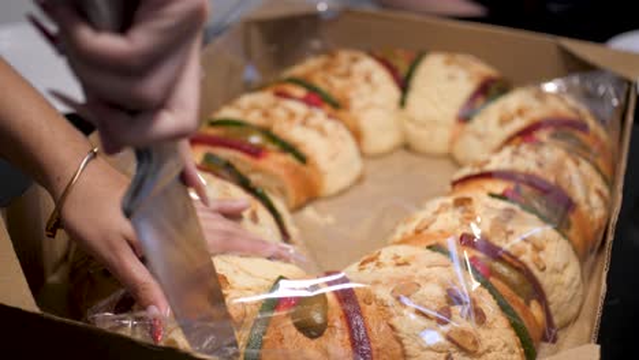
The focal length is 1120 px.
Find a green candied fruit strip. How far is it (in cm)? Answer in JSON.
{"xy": [261, 132], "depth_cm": 87.4}
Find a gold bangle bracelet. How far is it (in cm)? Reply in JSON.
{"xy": [60, 202], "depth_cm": 61.7}
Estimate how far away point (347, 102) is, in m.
0.938
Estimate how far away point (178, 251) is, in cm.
54.5
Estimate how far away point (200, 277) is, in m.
0.567
